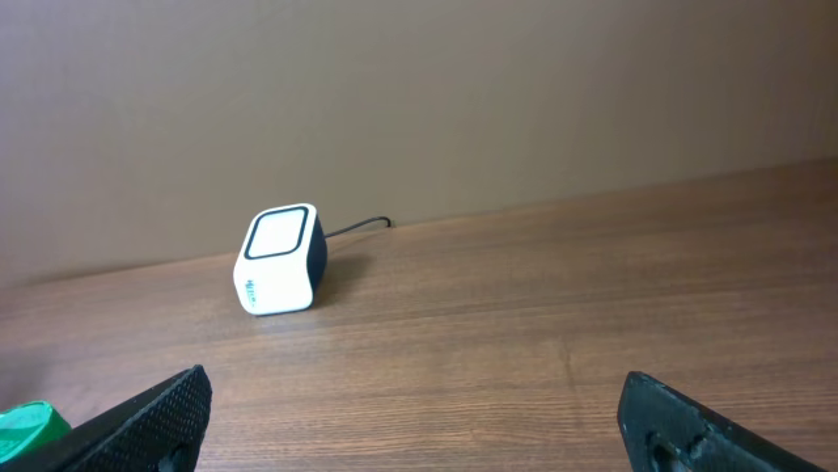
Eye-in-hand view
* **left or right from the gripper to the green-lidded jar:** Left
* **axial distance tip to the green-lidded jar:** 5.2 in
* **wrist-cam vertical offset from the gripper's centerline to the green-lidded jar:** Down 6.4 in
